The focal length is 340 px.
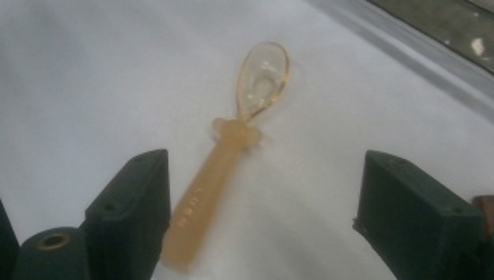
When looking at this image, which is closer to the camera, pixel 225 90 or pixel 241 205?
pixel 241 205

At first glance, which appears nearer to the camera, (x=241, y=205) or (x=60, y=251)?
(x=60, y=251)

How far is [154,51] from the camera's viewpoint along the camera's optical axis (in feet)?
0.73

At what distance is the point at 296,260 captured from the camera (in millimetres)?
151

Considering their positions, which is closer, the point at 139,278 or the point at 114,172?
the point at 139,278

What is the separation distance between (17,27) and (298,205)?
24.5cm

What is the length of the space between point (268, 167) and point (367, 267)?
64 millimetres

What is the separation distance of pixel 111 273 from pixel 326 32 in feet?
0.63

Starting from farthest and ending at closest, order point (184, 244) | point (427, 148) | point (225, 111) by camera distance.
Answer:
point (225, 111), point (427, 148), point (184, 244)

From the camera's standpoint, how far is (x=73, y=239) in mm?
64

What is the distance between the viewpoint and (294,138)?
0.594 feet

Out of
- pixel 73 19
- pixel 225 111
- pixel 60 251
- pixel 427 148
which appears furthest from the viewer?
pixel 73 19

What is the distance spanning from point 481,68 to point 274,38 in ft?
0.38

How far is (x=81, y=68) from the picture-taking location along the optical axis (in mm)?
223

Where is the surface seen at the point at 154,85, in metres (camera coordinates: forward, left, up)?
(0.209, 0.057, 0.033)

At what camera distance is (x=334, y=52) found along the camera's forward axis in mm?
208

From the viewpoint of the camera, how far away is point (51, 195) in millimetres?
178

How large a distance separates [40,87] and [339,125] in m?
0.19

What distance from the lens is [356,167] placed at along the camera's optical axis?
170 mm

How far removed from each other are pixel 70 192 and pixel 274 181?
109 mm

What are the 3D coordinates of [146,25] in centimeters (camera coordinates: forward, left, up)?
(23.7, 6.9, 7.9)

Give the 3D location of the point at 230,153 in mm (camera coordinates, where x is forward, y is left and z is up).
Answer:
(176, 9, -7)

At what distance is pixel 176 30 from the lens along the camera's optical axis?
23.1 centimetres
